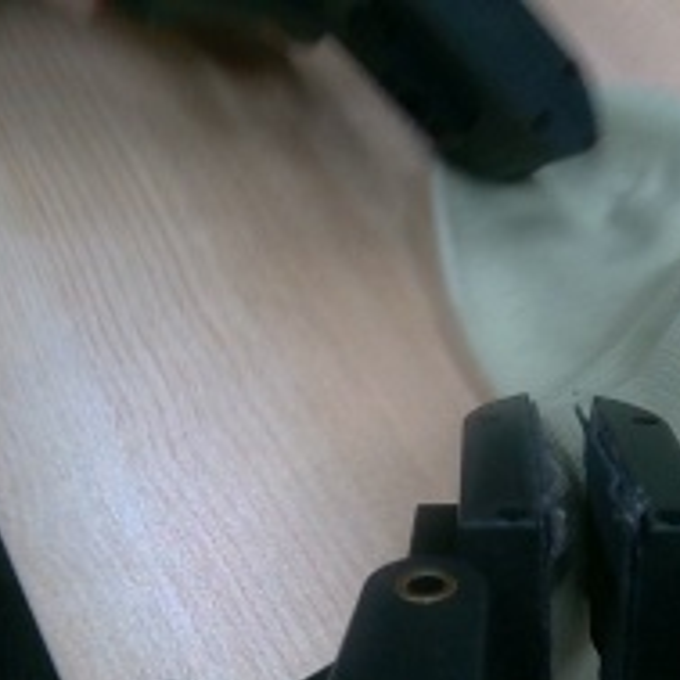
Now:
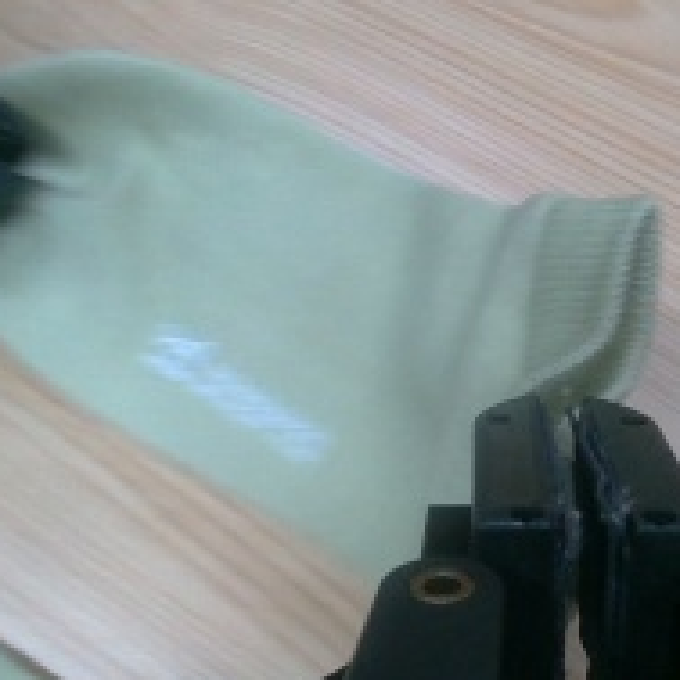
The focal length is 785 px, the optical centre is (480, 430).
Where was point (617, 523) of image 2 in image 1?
on the gripper
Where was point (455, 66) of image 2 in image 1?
out of view
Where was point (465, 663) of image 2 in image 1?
on the gripper
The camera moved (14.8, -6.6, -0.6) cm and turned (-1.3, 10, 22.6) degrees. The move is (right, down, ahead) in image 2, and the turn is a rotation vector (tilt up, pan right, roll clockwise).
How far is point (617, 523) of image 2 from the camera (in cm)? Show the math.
Same point in image 1: it moves with the camera, so can't triangulate
Depth by eye ≈ 8.2 cm
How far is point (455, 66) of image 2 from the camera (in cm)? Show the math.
Same point in image 1: out of view, so can't triangulate
Depth by eye ≈ 19.4 cm
